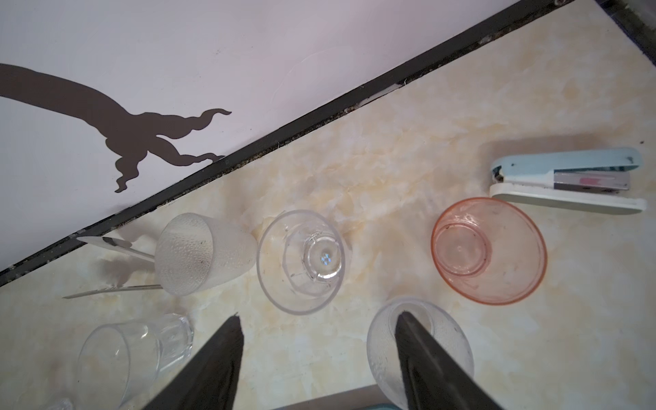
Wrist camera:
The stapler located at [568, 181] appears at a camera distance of 21 cm.
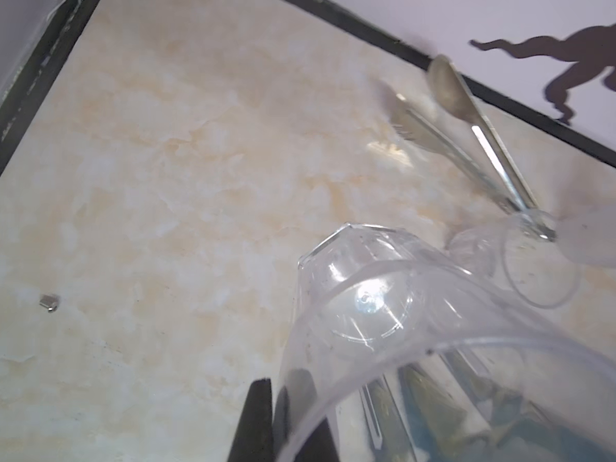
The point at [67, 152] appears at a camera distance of 30 cm.
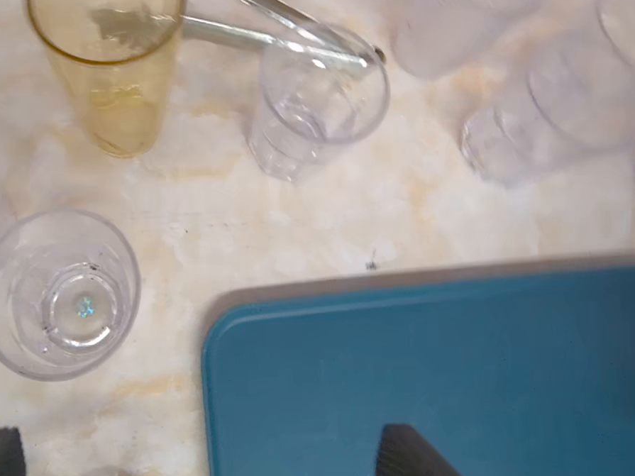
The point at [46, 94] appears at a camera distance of 32 cm.
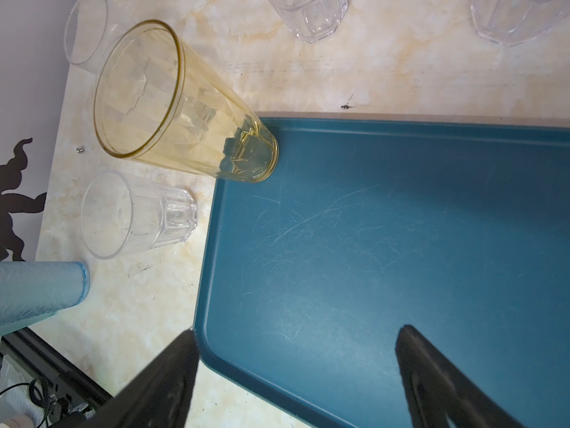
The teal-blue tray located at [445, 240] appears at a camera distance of 20 cm.
